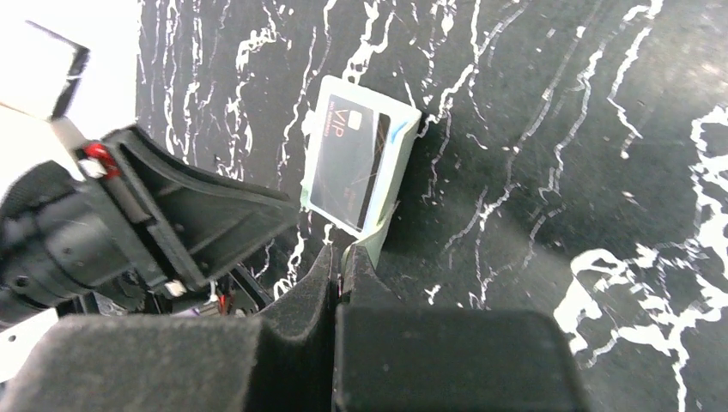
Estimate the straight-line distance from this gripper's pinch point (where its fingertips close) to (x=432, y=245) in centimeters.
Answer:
10.3

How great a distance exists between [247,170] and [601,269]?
0.995 feet

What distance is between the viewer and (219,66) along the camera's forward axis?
14.43 inches

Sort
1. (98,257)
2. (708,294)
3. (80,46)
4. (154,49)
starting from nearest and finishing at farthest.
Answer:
1. (708,294)
2. (80,46)
3. (98,257)
4. (154,49)

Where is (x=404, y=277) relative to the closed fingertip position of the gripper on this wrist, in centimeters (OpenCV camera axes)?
(3.6, 2.9, 11.0)

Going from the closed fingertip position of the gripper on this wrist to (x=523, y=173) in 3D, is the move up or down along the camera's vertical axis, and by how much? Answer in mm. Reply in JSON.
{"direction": "up", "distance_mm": 37}

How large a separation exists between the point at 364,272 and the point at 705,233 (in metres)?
0.146

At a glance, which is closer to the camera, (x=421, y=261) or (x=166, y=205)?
(x=166, y=205)

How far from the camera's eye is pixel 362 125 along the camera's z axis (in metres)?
0.244

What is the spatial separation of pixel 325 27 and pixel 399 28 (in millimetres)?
66

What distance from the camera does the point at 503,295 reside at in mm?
214

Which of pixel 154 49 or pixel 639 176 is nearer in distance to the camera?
pixel 639 176

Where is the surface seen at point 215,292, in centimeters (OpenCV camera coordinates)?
(-17.4, 9.6, 43.4)

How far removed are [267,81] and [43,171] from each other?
176mm

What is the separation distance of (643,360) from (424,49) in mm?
197

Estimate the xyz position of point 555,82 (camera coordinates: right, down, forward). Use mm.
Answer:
(91, -61, 177)

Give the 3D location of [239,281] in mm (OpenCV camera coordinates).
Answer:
(-138, 79, 408)

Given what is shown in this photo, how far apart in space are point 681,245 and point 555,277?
0.054m

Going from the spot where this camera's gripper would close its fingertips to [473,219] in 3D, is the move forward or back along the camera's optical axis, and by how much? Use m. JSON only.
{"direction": "forward", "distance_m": 0.068}

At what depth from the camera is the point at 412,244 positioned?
0.818ft

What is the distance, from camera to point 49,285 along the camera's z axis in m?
0.203

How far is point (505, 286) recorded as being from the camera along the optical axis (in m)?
0.212

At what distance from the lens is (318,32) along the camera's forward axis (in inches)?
10.66

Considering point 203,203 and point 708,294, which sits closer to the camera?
point 708,294

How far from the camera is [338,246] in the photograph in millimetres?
297

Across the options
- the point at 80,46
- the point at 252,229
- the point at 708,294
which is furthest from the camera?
the point at 252,229

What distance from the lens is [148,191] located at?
20.5 cm
